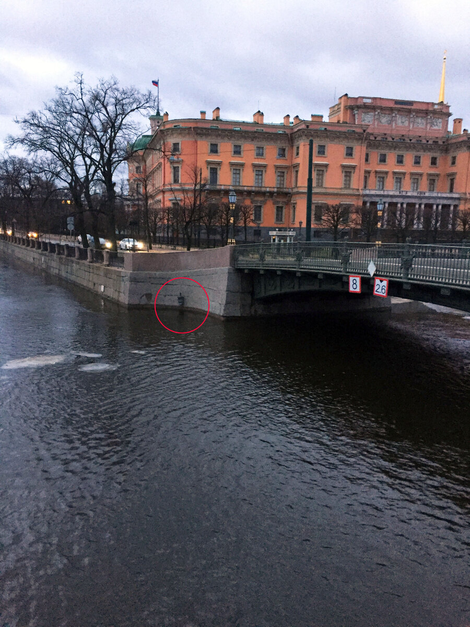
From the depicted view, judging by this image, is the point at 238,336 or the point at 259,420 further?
the point at 238,336

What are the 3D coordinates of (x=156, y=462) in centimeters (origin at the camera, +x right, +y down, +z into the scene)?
(-166, 314, 1040)

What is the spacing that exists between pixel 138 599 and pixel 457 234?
53.7 meters

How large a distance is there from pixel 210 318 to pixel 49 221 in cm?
5442

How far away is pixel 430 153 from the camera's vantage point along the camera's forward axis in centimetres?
7256

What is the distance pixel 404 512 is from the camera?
8.74 meters

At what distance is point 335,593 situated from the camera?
22.6 ft

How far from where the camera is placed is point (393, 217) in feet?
180

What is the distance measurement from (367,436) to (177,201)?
4941 cm

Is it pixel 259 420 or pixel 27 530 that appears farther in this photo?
pixel 259 420

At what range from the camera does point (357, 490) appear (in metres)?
9.42

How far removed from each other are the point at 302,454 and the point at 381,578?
385 cm

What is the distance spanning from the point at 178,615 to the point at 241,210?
48.8 m

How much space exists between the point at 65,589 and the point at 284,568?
314 centimetres

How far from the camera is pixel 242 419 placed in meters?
12.7

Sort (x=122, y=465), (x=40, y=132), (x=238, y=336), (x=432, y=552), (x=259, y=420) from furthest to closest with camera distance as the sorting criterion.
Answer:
(x=40, y=132) > (x=238, y=336) > (x=259, y=420) > (x=122, y=465) > (x=432, y=552)

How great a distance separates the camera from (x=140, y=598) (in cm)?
675

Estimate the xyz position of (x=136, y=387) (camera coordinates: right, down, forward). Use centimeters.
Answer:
(-295, 223, 1473)

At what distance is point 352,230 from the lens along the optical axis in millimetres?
54094

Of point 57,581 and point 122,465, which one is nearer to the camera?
point 57,581

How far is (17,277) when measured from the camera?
42969 mm

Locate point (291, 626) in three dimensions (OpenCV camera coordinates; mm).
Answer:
(732, 4043, 6352)

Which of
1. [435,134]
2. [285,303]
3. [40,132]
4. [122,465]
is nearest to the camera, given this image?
[122,465]
